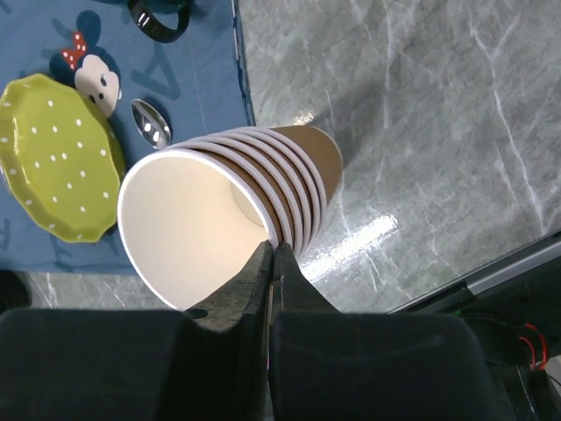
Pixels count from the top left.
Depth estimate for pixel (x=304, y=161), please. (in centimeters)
17.9 centimetres
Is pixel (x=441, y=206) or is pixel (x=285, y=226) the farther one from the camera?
pixel (x=441, y=206)
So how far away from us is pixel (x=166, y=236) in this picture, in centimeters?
18.9 centimetres
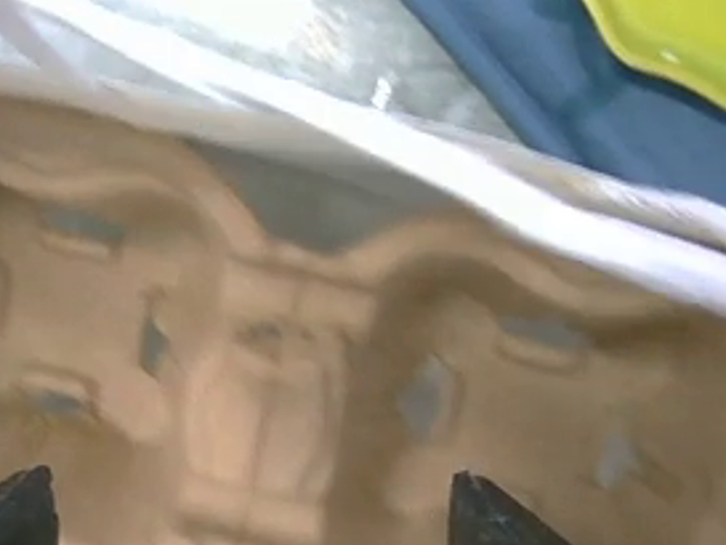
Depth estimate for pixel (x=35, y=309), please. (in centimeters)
25.1 centimetres
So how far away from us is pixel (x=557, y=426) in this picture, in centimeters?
22.2 centimetres
